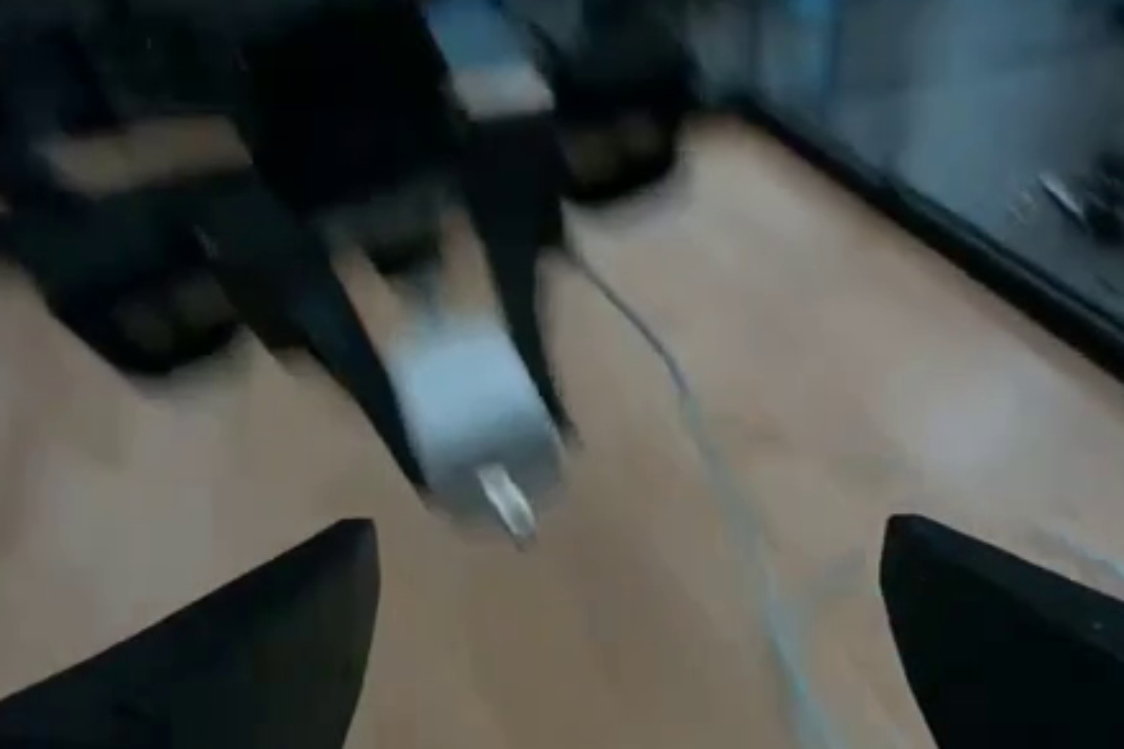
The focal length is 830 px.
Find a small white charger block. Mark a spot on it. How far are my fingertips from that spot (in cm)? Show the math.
Where the fingertips would meet: pixel (626, 551), depth ≈ 10.9 cm
Small white charger block: pixel (484, 440), depth ≈ 19.1 cm
Ahead = object depth − fingertip depth = 19.1 − 10.9 = 8.2 cm
Right of the fingertips ≈ -2.5 cm
Down from the fingertips ≈ -1.1 cm
Distance = √(ahead² + right² + down²) = √(8.2² + (-2.5)² + (-1.1)²) = 8.6 cm
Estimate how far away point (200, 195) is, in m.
0.23
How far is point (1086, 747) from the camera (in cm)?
6.9
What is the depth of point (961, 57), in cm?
334.3
